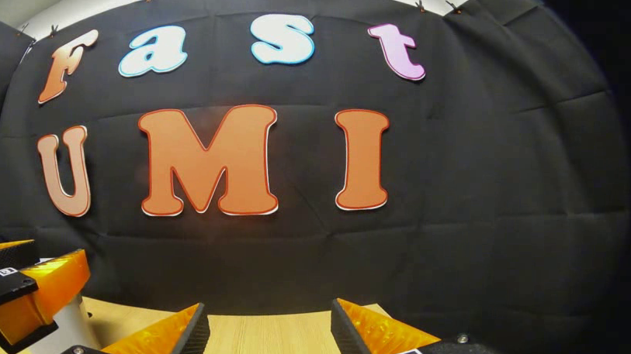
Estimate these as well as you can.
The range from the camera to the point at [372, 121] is 64 cm.
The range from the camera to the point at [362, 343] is 9 cm.
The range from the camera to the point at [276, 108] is 59 cm.
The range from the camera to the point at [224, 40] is 57 cm.
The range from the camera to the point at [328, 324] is 59 cm.
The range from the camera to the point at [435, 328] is 71 cm.
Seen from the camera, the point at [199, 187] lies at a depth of 55 cm.
